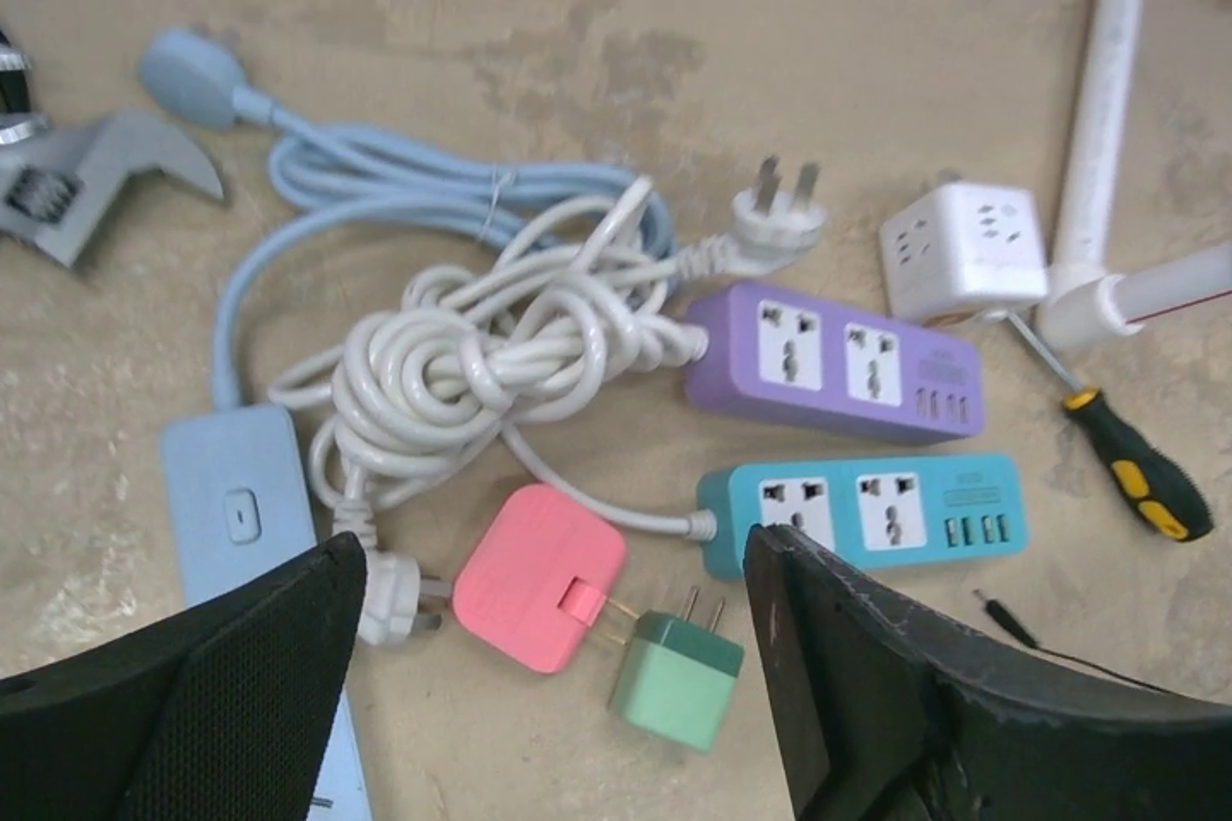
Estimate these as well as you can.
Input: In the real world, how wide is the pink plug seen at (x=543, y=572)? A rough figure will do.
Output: 6 cm
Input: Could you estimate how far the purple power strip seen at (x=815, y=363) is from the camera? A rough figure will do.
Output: 31 cm
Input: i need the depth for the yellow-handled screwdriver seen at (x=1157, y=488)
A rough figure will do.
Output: 40 cm
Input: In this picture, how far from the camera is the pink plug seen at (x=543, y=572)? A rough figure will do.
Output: 29 cm
